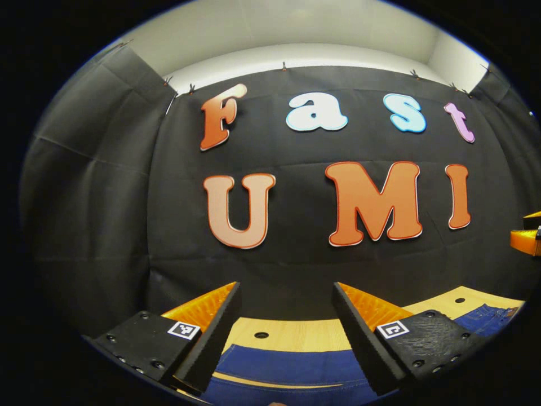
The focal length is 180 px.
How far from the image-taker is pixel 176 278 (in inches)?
27.10

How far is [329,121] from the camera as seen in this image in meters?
0.646

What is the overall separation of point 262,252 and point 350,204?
38.4 cm

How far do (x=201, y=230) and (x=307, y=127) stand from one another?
0.649m

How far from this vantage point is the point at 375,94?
0.604 meters

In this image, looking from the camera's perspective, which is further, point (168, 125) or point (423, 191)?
point (168, 125)

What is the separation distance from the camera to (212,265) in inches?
27.61

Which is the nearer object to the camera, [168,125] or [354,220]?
[354,220]

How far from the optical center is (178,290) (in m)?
0.682

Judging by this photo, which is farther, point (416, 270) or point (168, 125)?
point (168, 125)

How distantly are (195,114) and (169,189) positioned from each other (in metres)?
0.443

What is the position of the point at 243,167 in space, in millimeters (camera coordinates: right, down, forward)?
(-107, -160, 695)

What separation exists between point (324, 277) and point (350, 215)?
291 millimetres

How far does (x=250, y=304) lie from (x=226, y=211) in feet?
1.560

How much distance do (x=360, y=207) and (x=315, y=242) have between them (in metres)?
0.217

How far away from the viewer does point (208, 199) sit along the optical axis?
715 mm

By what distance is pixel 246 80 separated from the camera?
730 millimetres

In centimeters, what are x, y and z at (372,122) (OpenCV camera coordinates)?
(42.1, -39.5, 60.7)

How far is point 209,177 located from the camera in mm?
720

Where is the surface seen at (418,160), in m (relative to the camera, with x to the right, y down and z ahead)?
(0.598, -0.207, 0.535)

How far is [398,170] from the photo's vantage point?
0.558m
